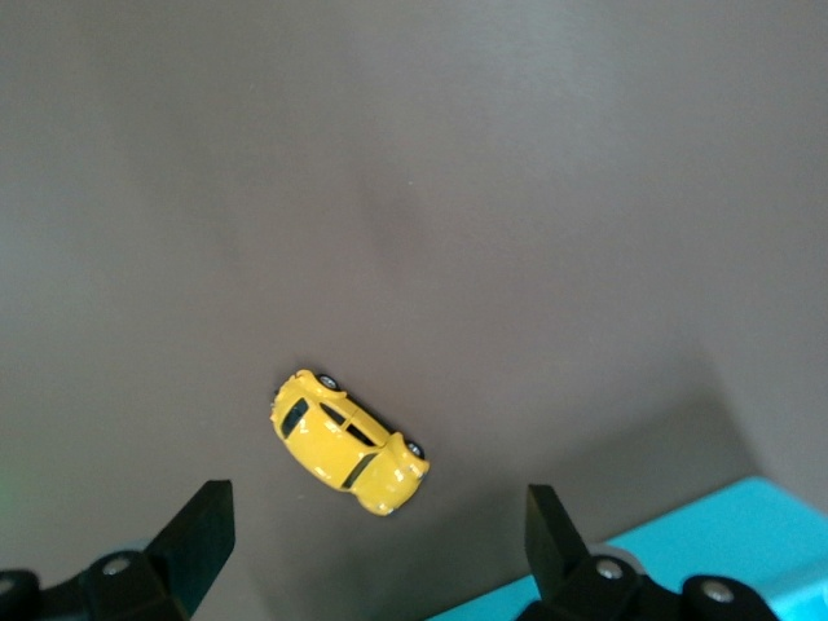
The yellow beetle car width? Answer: That'd be about 5 cm.
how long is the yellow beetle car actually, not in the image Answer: Approximately 10 cm.
